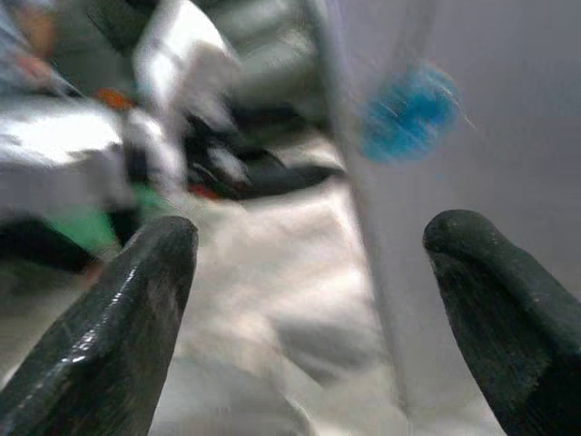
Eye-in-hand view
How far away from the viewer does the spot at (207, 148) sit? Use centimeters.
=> approximately 23.6 centimeters
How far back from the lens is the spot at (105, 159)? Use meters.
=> approximately 0.204 meters
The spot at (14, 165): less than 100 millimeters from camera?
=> no
